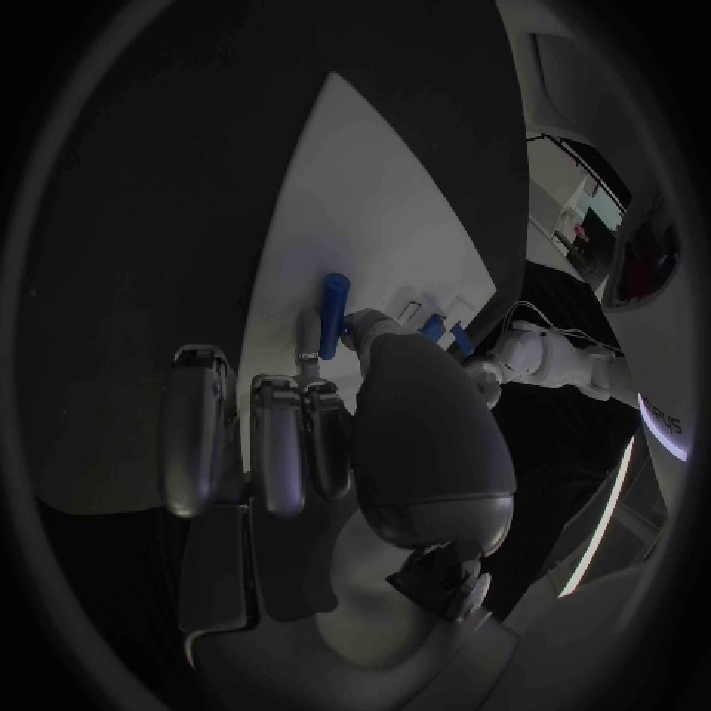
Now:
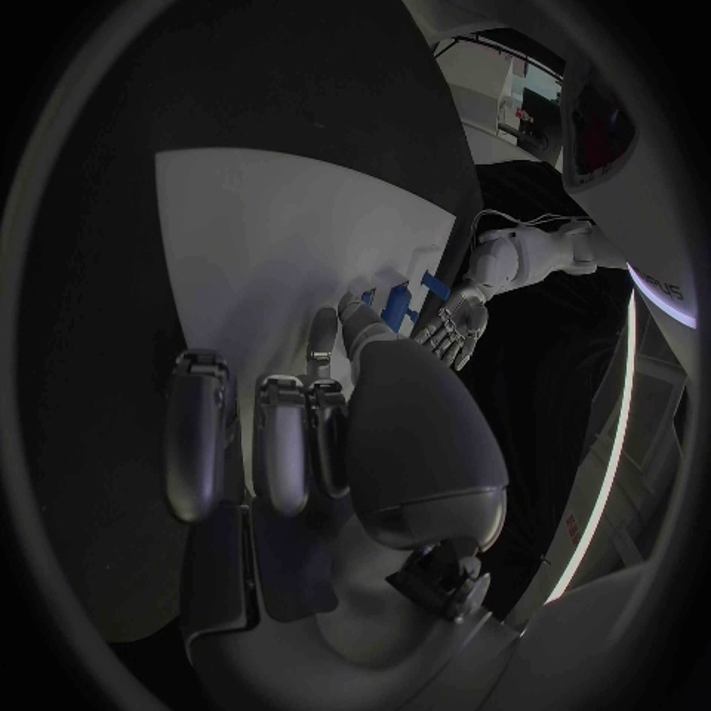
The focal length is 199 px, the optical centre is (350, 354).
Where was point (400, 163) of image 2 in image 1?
[474, 211]
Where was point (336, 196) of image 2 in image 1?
[422, 203]
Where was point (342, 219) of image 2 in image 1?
[418, 227]
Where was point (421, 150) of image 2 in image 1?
[492, 211]
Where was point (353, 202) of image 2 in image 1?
[431, 218]
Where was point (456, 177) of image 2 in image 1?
[510, 253]
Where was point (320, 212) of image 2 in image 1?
[406, 207]
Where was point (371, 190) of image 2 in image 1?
[446, 218]
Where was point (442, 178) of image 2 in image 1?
[499, 247]
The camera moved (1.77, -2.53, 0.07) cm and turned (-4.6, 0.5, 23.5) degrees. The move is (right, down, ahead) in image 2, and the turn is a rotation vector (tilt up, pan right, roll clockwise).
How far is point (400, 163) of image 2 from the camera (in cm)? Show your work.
Same point in image 1: (474, 211)
Lens distortion: too large to triangulate
Estimated depth ≈ 13.5 cm
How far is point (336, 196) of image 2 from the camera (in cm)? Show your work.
Same point in image 1: (422, 203)
Lens distortion: too large to triangulate
Estimated depth ≈ 10.7 cm
